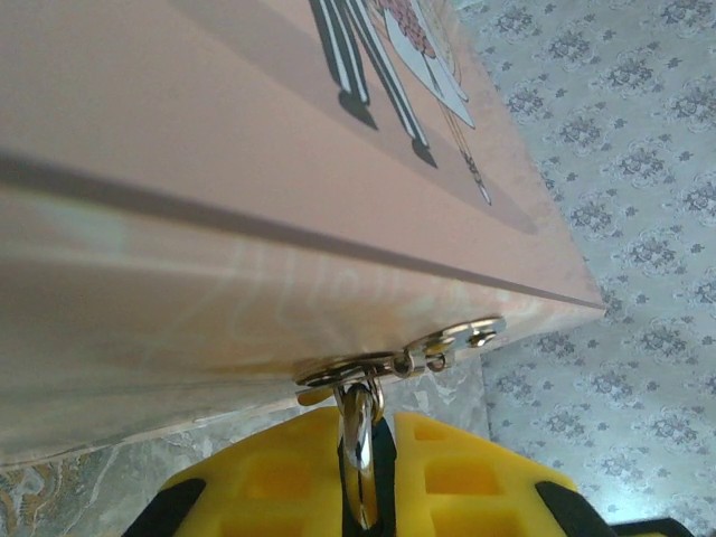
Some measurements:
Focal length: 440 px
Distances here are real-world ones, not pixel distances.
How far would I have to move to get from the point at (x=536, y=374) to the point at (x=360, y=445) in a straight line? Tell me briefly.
Roughly 61.2 cm in a straight line.

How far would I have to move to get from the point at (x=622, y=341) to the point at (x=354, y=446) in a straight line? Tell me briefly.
Roughly 60.8 cm in a straight line.

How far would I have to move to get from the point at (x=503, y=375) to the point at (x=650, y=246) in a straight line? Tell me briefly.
Roughly 25.6 cm in a straight line.

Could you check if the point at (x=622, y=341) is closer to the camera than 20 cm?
no

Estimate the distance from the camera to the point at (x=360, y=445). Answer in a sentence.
The point at (x=360, y=445) sits about 7.0 cm away.

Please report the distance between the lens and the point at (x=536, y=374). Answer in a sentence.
The point at (x=536, y=374) sits about 61.4 cm away.

